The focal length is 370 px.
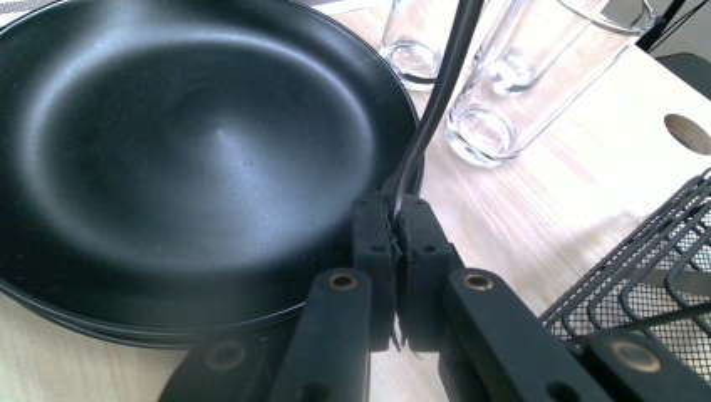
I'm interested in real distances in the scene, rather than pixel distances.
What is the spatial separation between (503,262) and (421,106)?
124 millimetres

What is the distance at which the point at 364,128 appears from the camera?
0.705ft

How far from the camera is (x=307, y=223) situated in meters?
0.18

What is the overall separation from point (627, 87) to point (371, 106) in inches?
11.52

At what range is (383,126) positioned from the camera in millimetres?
210

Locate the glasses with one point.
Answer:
(502, 92)

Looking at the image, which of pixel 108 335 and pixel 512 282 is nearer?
pixel 108 335

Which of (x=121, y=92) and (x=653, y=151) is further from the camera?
(x=653, y=151)

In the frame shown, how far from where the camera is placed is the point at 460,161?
0.25m

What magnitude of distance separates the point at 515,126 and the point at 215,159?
6.70 inches

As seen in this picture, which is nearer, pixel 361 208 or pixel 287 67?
pixel 361 208

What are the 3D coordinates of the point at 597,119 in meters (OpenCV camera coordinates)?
(0.209, -0.069, 0.311)

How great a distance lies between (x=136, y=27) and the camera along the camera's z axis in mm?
208

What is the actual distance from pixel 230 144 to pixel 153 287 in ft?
0.28

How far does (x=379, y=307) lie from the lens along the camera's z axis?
0.08m

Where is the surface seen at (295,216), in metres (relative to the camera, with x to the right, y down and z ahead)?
(-0.029, 0.008, 0.180)

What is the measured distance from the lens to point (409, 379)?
16.7 centimetres

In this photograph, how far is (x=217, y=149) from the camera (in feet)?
0.63
